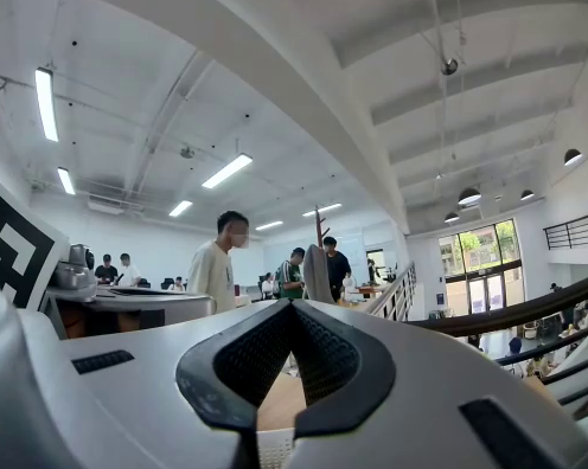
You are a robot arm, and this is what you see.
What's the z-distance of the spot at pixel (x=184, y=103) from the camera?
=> Somewhere near 1.69 m.
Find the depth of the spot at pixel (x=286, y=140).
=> The depth is 3.01 m.
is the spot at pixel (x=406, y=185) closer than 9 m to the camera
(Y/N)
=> Y
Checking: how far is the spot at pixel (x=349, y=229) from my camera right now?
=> That's 5.42 m.
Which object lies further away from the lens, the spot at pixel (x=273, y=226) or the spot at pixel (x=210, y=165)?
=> The spot at pixel (x=273, y=226) is further.
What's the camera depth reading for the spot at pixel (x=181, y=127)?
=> Around 2.27 m.
